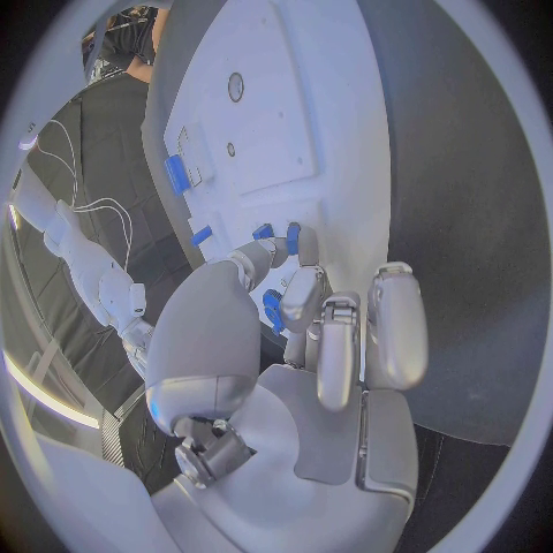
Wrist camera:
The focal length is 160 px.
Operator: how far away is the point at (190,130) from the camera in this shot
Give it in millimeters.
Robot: approximately 155 mm
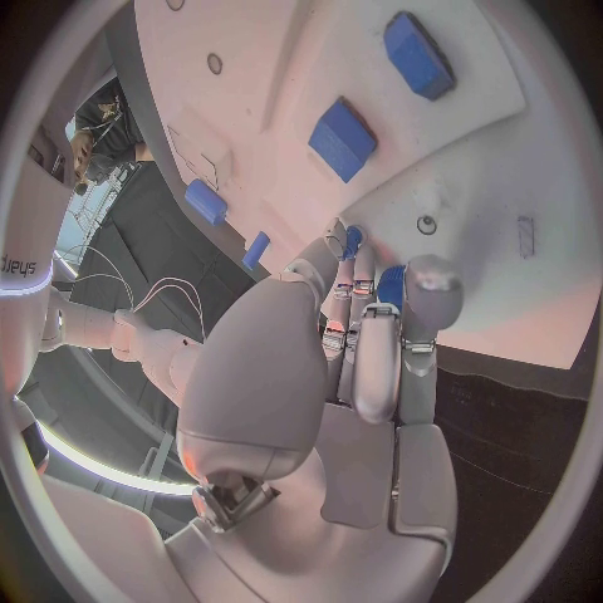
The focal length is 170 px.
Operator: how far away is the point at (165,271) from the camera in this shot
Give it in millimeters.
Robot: approximately 1063 mm
